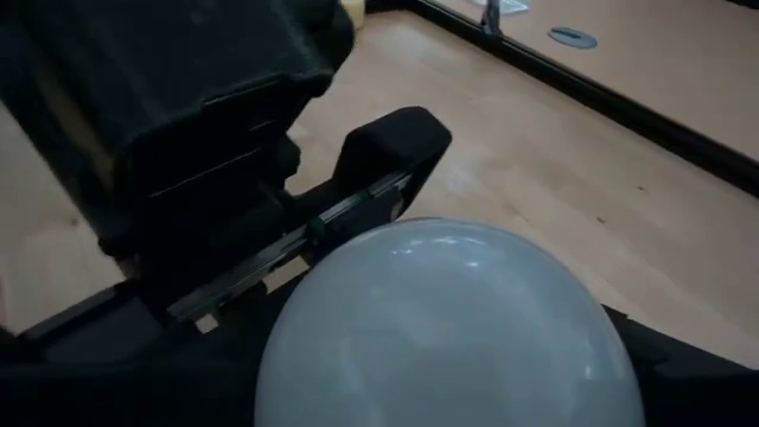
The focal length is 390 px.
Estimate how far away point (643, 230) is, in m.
0.276
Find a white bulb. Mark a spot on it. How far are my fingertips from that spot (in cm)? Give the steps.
Where the fingertips would meet: pixel (420, 281), depth ≈ 10.9 cm
White bulb: pixel (444, 331), depth ≈ 6.4 cm
Forward = object depth − fingertip depth = 6.4 − 10.9 = -4.5 cm
Right of the fingertips ≈ 0.0 cm
Down from the fingertips ≈ 0.1 cm
Total distance = √(forward² + right² + down²) = √((-4.5)² + 0.0² + 0.1²) = 4.5 cm
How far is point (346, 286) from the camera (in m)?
0.071
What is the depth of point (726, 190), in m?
0.319
